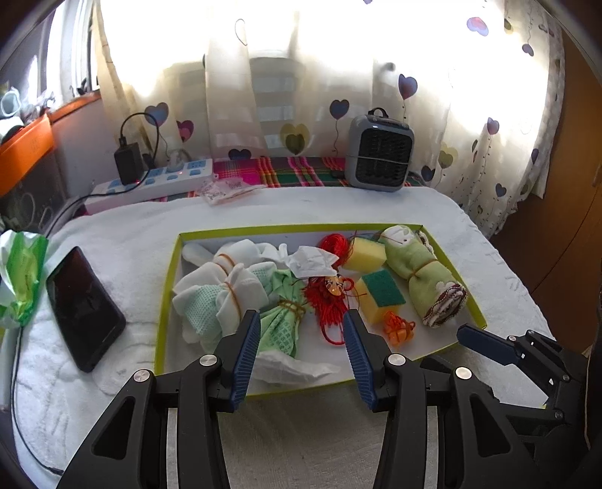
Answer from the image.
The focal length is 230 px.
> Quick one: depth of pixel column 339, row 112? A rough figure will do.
39 centimetres
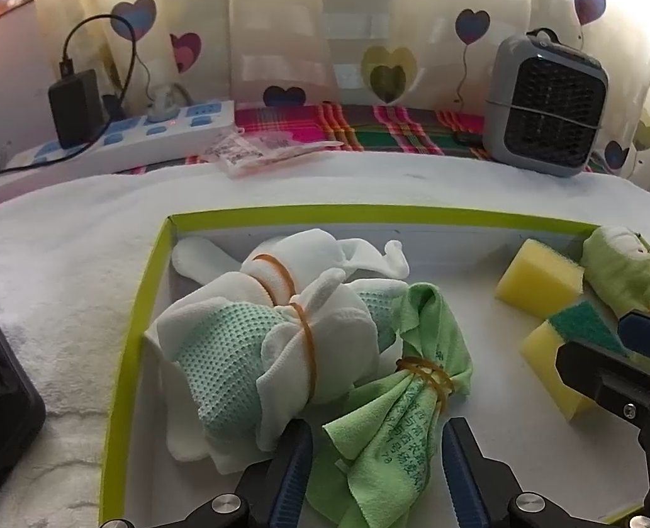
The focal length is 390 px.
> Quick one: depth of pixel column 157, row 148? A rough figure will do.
30 centimetres
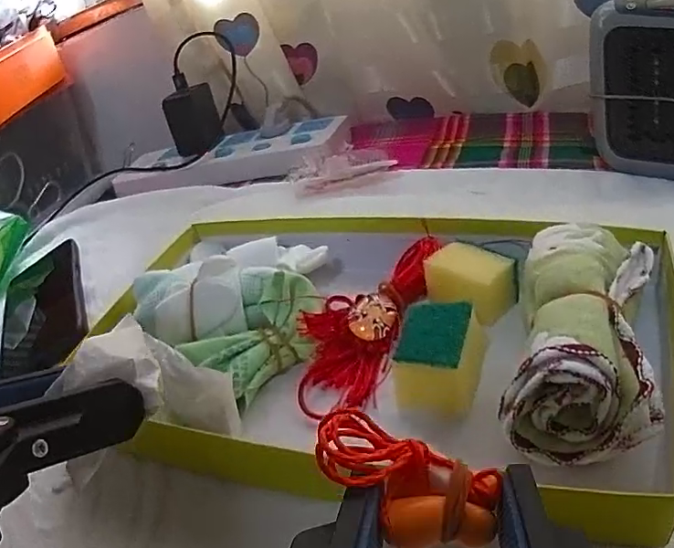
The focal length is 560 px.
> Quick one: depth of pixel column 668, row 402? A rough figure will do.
18 centimetres
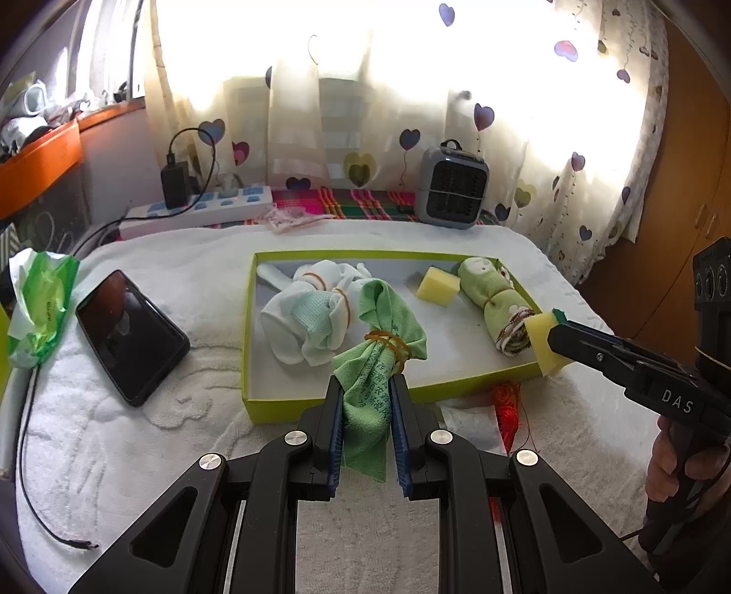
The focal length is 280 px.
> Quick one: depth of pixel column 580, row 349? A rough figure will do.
13 centimetres
